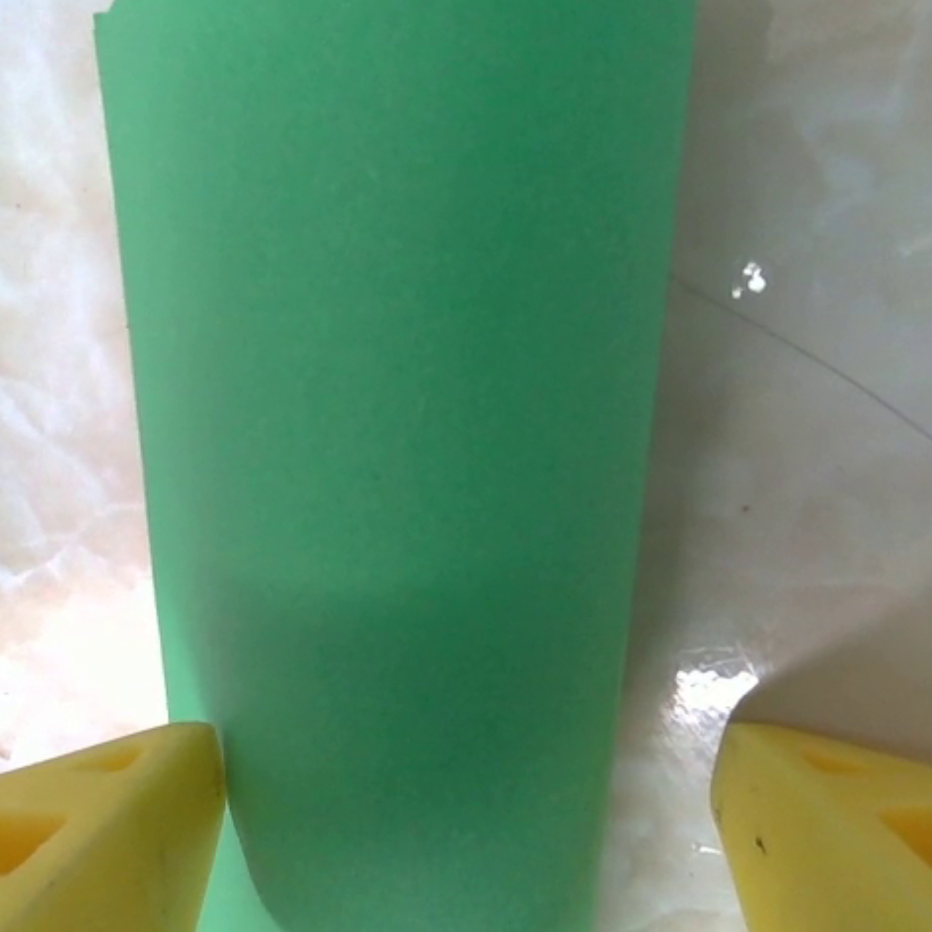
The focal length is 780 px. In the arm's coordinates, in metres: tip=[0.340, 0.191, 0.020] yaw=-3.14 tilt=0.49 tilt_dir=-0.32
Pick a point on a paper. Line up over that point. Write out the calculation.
Paper: pixel (400, 438)
Going straight down, the gripper lands at: (474, 759)
Gap right in the picture ≈ -0.001 m
Gap up in the picture ≈ 0.044 m
Picture right, in the arm's axes = (cos(yaw), sin(yaw)) = (cos(-3.14), sin(-3.14)) = (-1.000, -0.002)
Picture up, in the arm's axes = (-sin(yaw), cos(yaw)) = (0.002, -1.000)
Move = gap right × picture right + gap up × picture up = -0.001 × (-1.000, -0.002) + 0.044 × (0.002, -1.000) = (0.001, -0.044) m
Target = tip + move = (0.340, 0.191) + (0.001, -0.044) = (0.341, 0.147) m
Distance to move = √(0.001² + (-0.044)²) = 0.044 m
Lined up already (within 0.02 m)? 0.044 ≥ 0.02, so no
